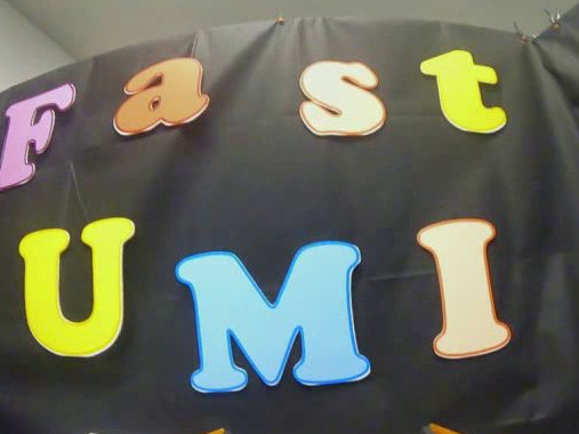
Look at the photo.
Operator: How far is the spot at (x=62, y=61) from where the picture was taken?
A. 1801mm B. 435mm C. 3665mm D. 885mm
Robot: A.
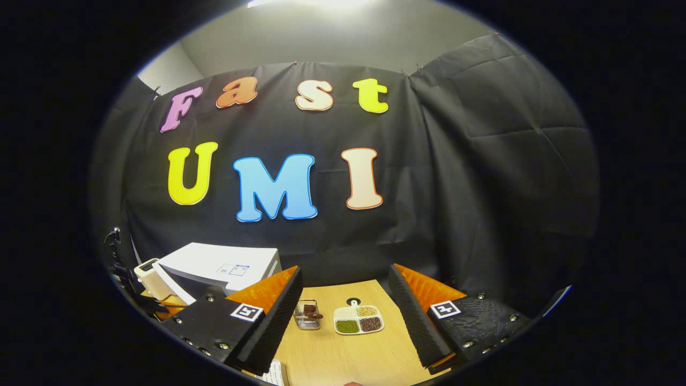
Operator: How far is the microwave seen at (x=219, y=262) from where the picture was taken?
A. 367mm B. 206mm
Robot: A.
